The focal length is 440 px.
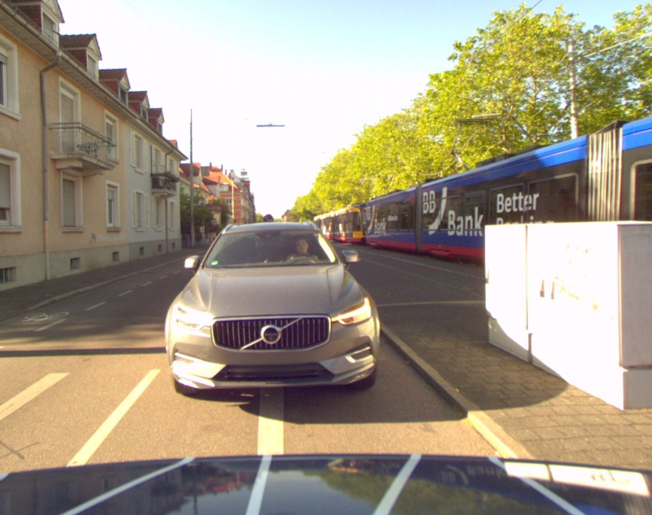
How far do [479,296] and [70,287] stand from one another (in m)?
11.1

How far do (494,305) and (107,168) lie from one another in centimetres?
1506

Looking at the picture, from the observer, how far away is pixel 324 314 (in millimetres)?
3691

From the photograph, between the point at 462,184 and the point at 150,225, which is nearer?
the point at 462,184

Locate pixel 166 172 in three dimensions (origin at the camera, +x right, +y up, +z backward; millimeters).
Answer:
(-10963, 5731, -28175)

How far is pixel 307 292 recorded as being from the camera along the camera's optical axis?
4.20 metres

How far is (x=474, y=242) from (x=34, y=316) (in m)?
12.9

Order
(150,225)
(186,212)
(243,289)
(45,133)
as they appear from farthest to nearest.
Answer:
(186,212) → (150,225) → (45,133) → (243,289)

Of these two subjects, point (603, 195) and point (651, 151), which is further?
point (603, 195)

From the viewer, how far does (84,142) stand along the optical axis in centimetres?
1362

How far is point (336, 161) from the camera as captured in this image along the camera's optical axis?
74.8 m

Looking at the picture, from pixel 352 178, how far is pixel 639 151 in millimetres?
62168

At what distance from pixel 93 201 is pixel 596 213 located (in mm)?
16457

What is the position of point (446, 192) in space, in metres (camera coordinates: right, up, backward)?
(4.39, 2.53, -17.40)

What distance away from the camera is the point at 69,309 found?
31.2ft

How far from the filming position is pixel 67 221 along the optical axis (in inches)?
583

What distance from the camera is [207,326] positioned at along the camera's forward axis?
11.4ft

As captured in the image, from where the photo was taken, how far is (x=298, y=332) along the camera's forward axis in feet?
11.3

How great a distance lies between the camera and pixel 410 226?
24408 mm

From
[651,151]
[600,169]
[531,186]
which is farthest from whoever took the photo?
[531,186]

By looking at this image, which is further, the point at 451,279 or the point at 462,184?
the point at 462,184

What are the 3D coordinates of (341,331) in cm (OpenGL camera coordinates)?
(8, -58, -359)

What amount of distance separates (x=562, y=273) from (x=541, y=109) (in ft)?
110
